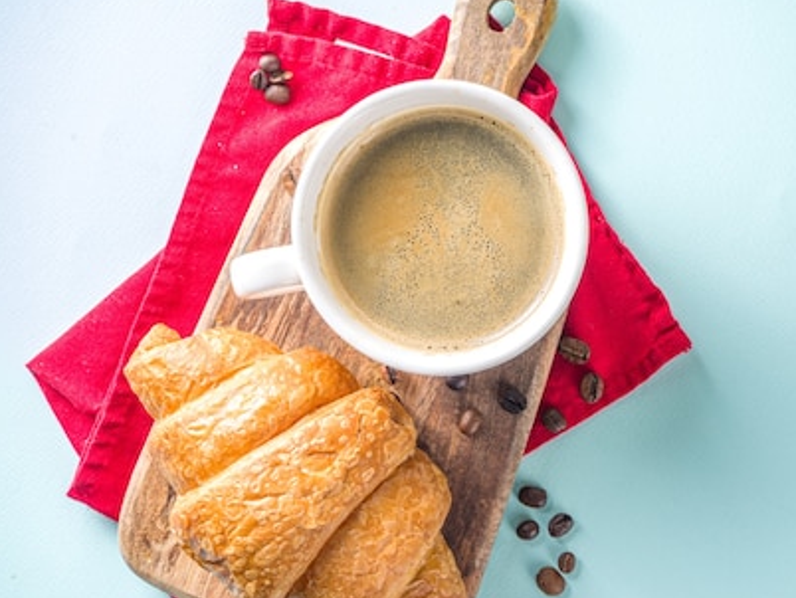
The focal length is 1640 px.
- Range to the croissant seen at (x=303, y=492)? Give it in millimeters. A rough figure will do. Number only.
= 564
- Work out how far the white coffee mug is from the camera's viewpoint. Give it in millimeters. A rough figure will do. Number only.
= 568
- Hey, how wide's the white coffee mug? Give it in millimeters. A rough figure will do. Number only.
= 102
